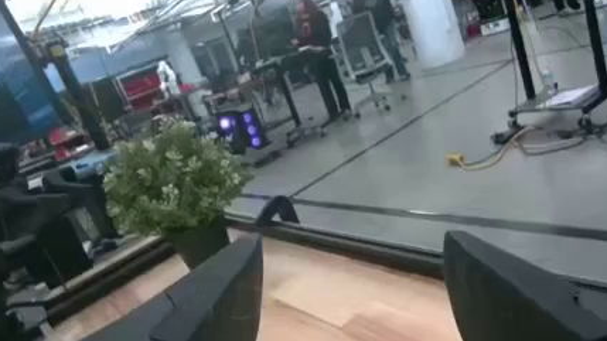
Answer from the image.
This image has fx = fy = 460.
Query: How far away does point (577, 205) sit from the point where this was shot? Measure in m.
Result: About 2.146 m
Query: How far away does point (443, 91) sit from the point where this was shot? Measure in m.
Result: About 4.965 m
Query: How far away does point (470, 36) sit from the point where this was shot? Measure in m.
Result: About 5.140 m
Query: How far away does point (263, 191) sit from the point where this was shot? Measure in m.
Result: About 4.057 m
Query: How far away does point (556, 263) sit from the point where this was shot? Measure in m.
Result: About 1.837 m
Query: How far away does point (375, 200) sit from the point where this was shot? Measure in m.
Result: About 3.081 m
